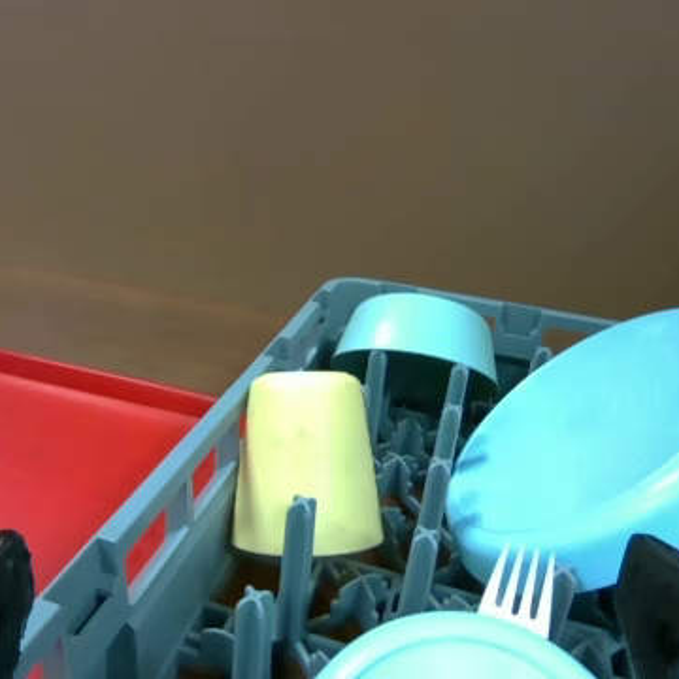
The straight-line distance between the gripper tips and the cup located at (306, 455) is 19.3 cm.
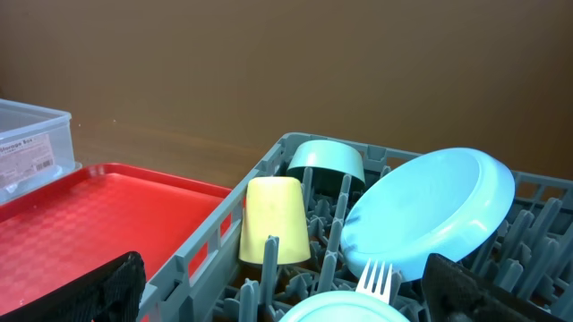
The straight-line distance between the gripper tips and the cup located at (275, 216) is 19.4 cm.
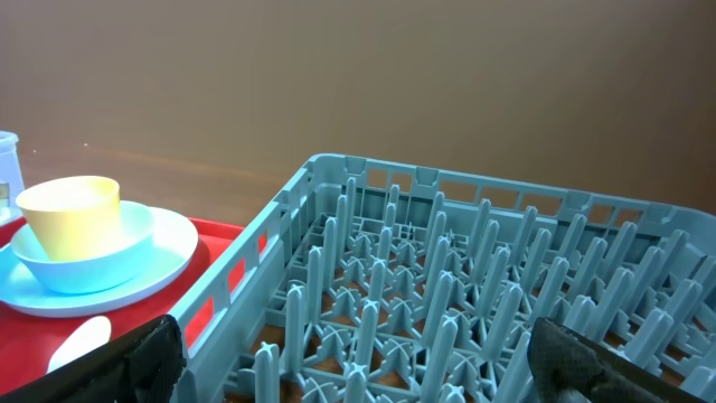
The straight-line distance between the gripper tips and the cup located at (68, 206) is 34.6 cm.
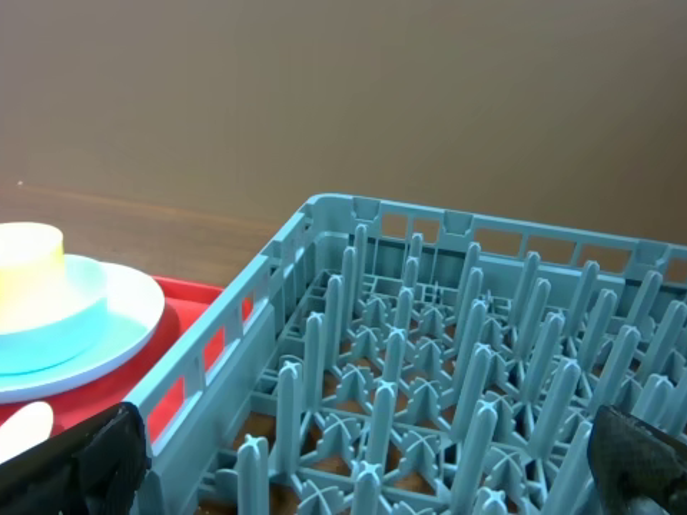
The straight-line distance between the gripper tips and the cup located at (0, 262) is 33.6 cm.
